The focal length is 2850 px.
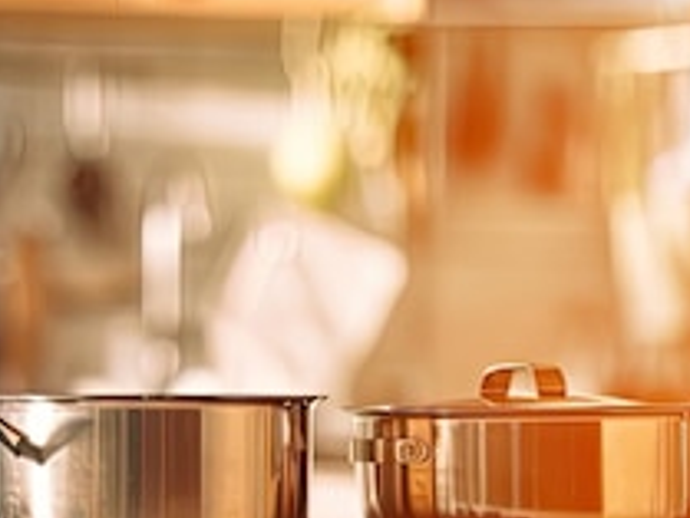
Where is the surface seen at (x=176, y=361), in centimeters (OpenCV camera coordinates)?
(-26, 16, 431)

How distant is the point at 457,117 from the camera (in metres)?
4.33

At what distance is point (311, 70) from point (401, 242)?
29 cm

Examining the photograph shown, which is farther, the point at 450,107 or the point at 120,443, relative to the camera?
the point at 450,107

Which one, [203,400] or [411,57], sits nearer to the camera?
[203,400]

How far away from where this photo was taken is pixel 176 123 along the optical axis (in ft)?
14.2

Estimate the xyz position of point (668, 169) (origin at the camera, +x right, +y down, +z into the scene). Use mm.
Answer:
(479, -132, 4246)

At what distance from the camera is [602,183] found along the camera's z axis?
4.41 meters

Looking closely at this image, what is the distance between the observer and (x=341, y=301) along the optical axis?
14.1ft

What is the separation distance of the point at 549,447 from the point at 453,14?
258 cm

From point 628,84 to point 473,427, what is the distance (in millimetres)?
2673

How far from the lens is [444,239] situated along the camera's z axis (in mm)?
4351

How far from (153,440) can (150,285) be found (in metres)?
2.67

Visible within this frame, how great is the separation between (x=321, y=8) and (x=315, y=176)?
34 centimetres

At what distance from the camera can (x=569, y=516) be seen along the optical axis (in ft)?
5.54

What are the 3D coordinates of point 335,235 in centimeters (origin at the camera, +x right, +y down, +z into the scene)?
(-2, -4, 434)

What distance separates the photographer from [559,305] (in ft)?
14.5

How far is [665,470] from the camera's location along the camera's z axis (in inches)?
66.8

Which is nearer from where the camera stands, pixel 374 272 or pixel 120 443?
pixel 120 443

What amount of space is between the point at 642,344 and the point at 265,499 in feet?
8.69

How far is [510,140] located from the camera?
4.38m
